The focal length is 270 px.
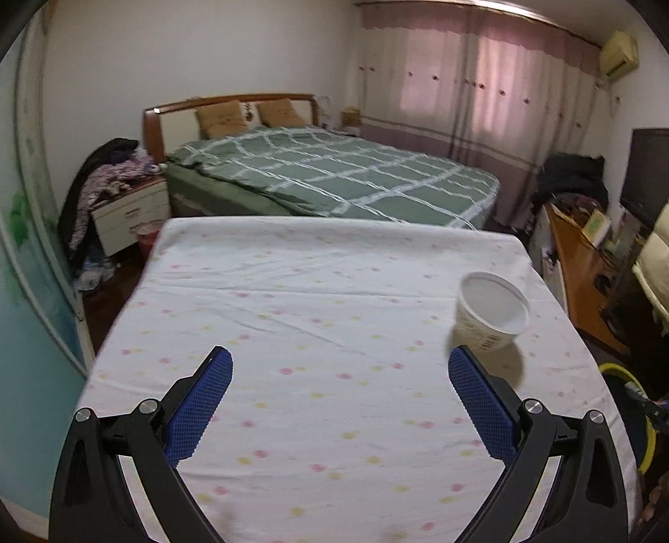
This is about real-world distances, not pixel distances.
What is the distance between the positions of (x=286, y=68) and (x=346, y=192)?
7.175 ft

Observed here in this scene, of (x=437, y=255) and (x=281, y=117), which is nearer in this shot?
(x=437, y=255)

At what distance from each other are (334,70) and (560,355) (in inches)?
140.66

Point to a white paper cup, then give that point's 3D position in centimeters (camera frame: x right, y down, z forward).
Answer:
(492,312), at (17.9, 4.6, 26.4)

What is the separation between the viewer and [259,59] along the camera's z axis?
1916mm

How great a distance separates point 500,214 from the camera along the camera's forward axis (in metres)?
2.42

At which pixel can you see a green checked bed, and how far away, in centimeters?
(331, 173), 134.1 centimeters

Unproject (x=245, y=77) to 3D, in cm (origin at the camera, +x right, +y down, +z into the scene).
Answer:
(-83.9, -182.9, 192.7)

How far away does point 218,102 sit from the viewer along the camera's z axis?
183.2cm

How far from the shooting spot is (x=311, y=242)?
0.37 meters

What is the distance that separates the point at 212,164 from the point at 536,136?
2.94 m

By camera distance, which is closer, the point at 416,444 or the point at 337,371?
the point at 416,444

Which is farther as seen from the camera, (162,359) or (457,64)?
(457,64)

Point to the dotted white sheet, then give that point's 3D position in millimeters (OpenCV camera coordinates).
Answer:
(331, 321), at (-3, 51, 267)

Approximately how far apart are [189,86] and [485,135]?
291.2 centimetres

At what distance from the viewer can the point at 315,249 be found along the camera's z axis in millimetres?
366

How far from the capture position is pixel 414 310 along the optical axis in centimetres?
28.7

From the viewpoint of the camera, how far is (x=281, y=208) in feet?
3.34

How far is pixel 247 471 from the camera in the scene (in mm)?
141

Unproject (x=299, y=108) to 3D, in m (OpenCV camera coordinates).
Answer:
(-0.381, -1.783, 2.517)

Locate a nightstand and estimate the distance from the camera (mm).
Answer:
(131, 213), 1367 mm
